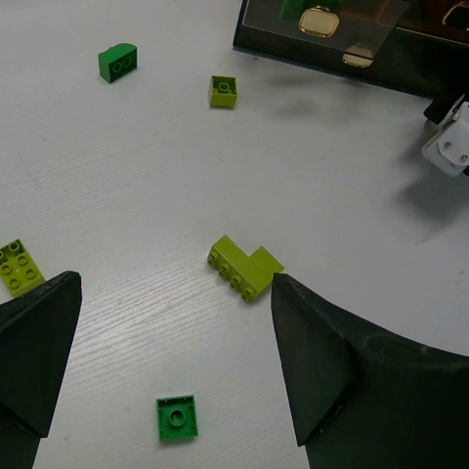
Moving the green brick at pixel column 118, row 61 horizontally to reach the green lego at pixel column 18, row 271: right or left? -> left
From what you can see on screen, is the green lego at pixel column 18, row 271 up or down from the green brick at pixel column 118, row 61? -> down
